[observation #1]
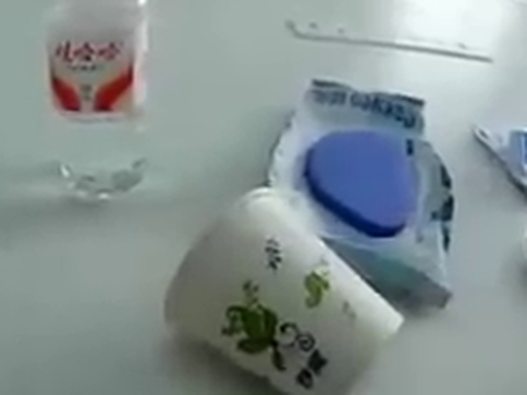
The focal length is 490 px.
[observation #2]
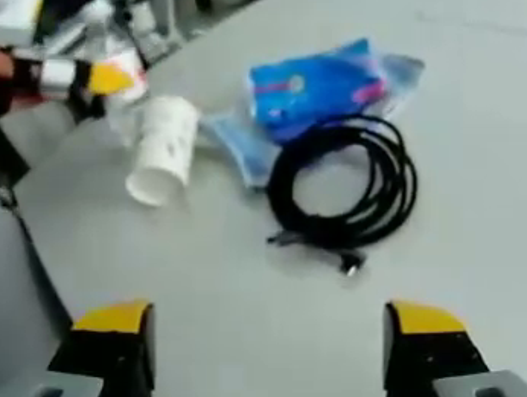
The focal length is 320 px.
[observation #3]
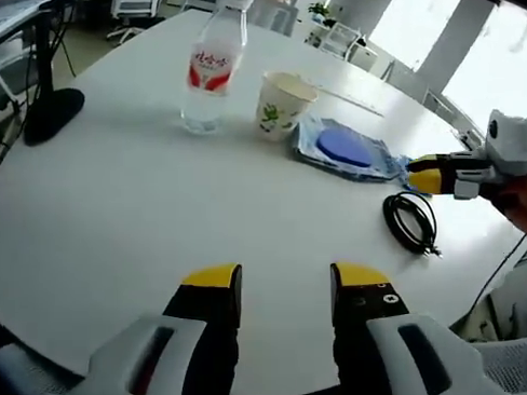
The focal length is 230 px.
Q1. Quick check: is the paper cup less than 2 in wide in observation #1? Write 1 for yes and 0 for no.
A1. 0

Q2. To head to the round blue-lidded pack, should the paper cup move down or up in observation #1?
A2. up

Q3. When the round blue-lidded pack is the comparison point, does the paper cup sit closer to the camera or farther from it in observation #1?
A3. closer

